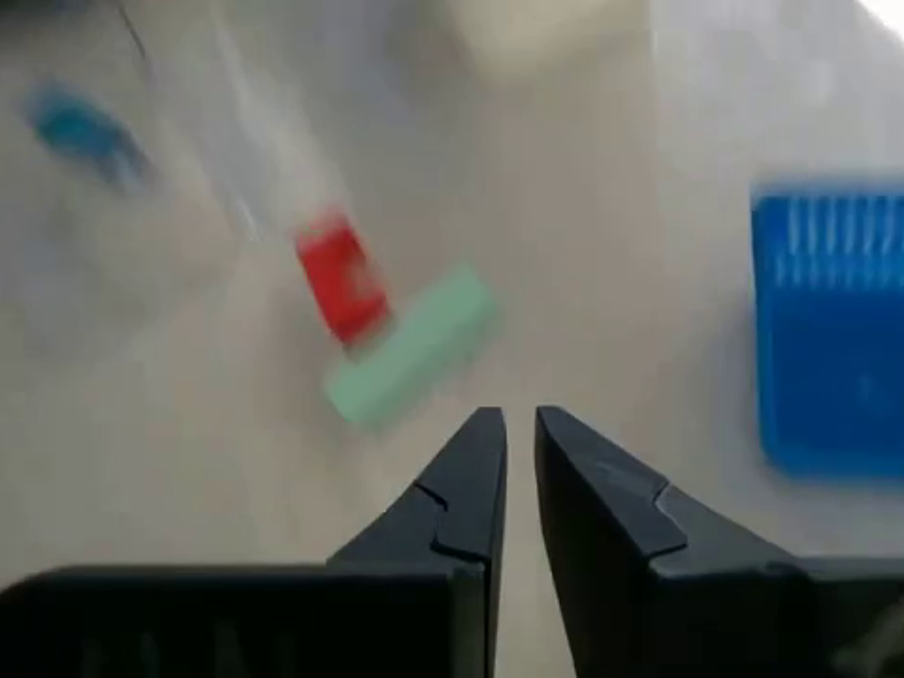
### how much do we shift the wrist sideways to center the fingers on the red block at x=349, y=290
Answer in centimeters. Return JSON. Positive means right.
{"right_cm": -7.1}

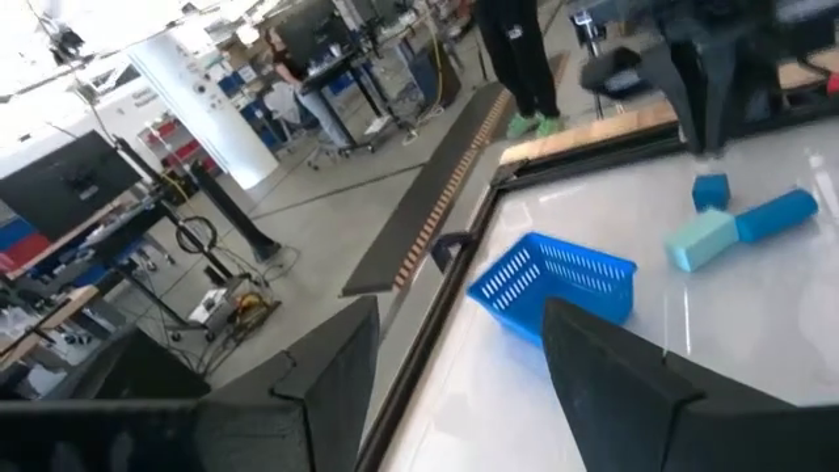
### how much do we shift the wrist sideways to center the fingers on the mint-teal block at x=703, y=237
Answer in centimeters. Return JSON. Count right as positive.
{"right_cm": 26.5}

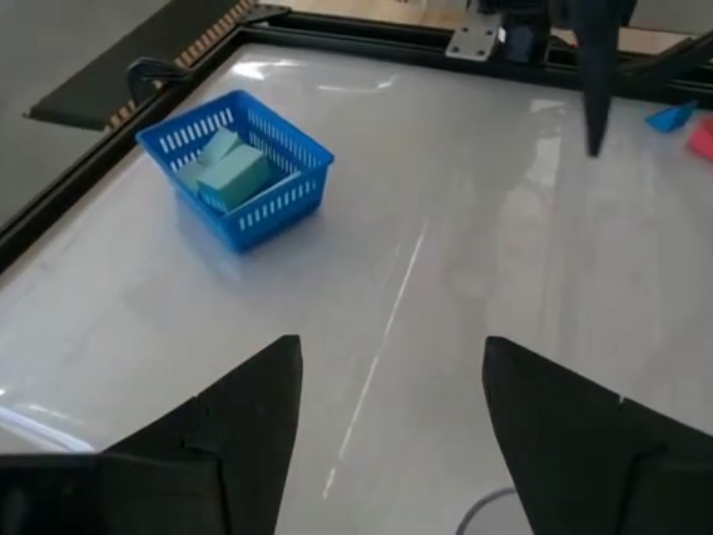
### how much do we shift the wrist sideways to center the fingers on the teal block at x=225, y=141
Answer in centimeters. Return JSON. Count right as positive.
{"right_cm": -13.1}

